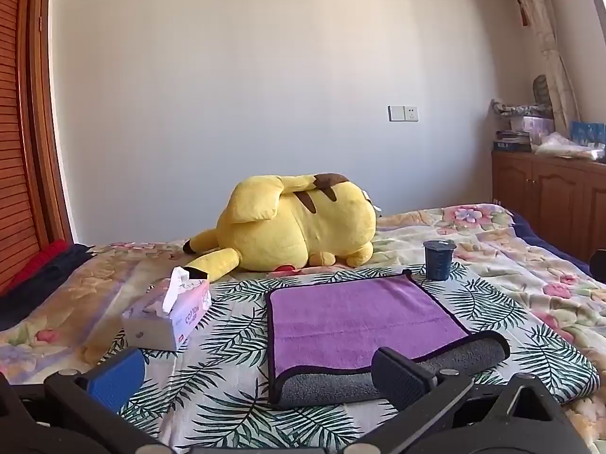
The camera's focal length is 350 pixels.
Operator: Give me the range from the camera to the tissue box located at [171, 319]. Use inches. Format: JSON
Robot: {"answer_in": 18.1}
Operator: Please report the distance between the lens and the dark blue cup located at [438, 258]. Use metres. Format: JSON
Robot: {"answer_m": 0.600}
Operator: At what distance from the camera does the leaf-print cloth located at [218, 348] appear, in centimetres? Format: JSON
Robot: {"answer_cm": 48.0}
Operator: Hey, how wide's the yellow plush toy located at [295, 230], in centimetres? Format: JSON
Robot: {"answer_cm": 20.8}
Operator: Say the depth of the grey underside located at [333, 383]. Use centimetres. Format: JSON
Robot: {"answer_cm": 34.8}
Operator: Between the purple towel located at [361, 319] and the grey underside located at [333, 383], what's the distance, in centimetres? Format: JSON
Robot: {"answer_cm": 18.1}
